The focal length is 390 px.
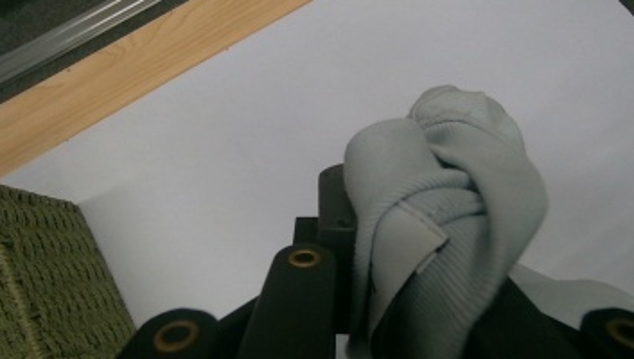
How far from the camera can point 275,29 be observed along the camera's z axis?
42.7cm

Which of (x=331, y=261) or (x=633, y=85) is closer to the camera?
(x=331, y=261)

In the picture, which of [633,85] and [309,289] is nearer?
[309,289]

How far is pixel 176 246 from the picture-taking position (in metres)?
0.387

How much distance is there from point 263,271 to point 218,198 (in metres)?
0.087

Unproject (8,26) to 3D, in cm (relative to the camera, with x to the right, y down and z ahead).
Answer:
(-90.9, -45.2, 112.5)

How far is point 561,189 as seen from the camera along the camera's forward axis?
37.7 centimetres

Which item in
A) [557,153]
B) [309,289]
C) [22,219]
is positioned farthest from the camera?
[557,153]

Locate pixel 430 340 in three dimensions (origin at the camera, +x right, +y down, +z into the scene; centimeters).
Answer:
(1.9, 2.8, 6.7)

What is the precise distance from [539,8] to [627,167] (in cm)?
19.0

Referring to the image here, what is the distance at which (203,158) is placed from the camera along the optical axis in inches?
15.86

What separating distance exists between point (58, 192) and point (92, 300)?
0.449 feet

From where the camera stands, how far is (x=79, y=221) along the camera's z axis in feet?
1.259

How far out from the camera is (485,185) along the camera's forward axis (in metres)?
0.073

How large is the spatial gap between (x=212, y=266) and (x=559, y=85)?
398 mm

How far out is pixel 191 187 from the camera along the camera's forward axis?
398mm

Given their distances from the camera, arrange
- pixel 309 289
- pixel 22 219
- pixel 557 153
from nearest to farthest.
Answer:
pixel 309 289, pixel 22 219, pixel 557 153

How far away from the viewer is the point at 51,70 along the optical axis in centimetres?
110.1

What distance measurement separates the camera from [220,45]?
448 millimetres

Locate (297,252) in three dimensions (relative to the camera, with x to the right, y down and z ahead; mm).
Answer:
(-4, 15, 79)

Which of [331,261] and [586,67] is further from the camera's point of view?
[586,67]

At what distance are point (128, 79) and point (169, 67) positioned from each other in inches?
1.96

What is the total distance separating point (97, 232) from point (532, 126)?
1.491 feet
